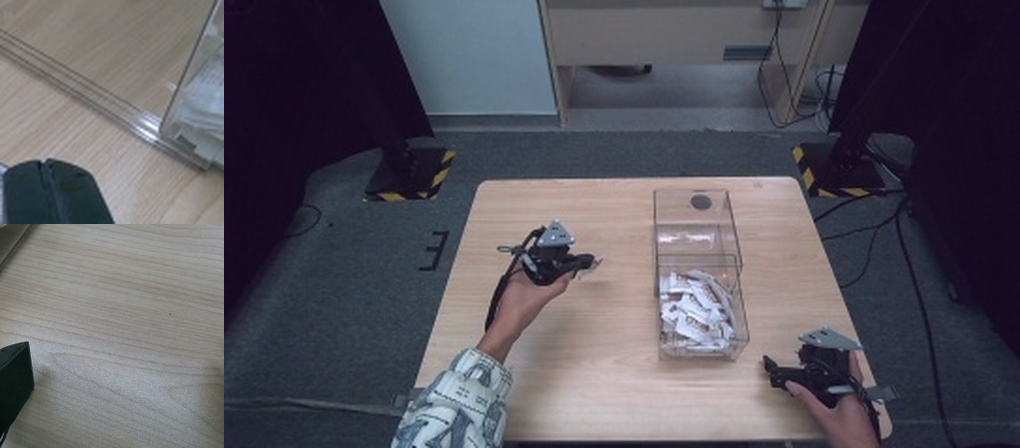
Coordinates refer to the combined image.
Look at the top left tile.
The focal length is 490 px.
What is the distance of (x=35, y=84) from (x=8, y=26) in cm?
4.9

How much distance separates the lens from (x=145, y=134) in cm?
26.1

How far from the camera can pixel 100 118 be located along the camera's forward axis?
265 millimetres

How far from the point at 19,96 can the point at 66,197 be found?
176mm

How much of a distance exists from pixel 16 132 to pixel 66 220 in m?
0.166

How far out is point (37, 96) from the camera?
0.875ft

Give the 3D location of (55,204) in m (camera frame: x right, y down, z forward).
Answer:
(-0.011, 0.018, 0.093)

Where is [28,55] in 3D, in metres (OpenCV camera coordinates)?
(-0.048, -0.032, 0.283)

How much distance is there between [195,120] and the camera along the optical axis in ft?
0.793

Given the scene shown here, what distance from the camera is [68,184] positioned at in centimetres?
10.4

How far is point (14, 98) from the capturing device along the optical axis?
0.861 ft

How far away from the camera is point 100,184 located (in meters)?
0.237

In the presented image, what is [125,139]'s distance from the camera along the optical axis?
25.9 cm
